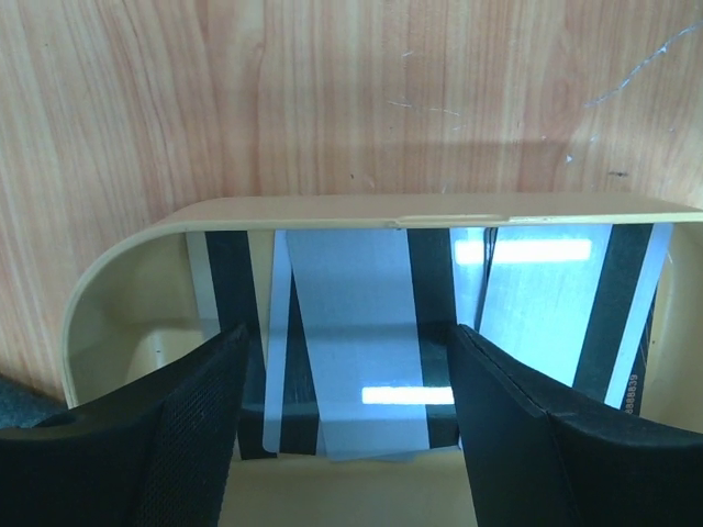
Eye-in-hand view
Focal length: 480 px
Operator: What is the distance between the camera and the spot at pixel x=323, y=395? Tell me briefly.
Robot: Maybe 15.8 cm.
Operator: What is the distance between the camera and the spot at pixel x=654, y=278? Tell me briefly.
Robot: Maybe 14.6 cm.
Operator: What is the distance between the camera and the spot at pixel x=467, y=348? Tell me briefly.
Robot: Maybe 12.2 cm.
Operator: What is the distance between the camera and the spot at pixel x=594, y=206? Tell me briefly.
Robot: Maybe 11.8 cm.
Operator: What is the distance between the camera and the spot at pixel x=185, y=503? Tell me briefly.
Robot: Maybe 8.8 cm.
